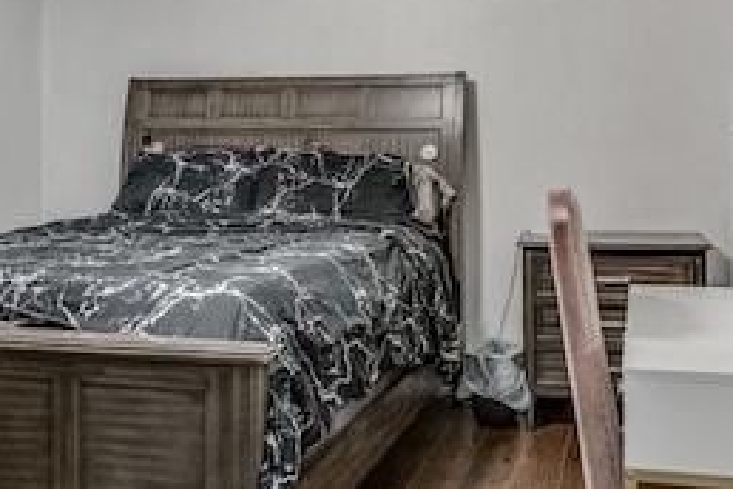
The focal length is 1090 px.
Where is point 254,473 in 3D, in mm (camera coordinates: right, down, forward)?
(-223, 449, 2154)

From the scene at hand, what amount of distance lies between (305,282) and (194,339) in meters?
0.53

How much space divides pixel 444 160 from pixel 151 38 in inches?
63.1

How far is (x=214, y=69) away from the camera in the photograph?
513 cm

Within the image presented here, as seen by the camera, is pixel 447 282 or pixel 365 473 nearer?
pixel 365 473

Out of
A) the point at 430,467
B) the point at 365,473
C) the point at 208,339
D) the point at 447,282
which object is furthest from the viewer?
the point at 447,282

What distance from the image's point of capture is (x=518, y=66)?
4826 mm

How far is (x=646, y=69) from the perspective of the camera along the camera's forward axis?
4.71 meters

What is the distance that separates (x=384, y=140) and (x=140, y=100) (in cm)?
123

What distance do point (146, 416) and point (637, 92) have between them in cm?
315

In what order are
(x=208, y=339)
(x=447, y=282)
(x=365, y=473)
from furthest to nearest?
(x=447, y=282), (x=365, y=473), (x=208, y=339)

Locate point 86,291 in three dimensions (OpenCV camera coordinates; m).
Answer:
(-0.63, 0.10, 2.41)

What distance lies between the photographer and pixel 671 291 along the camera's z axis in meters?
2.79

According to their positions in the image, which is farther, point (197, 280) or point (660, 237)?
point (660, 237)

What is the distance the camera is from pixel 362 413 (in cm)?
304

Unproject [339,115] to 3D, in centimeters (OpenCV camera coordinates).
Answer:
(-12, -58, 486)

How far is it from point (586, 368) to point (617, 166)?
118 inches

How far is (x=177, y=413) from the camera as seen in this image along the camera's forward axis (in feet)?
7.21

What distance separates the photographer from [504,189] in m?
4.88

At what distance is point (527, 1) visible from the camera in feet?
15.7

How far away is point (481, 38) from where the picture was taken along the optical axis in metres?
4.85

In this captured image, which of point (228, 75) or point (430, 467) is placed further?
point (228, 75)

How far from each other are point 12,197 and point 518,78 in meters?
2.45
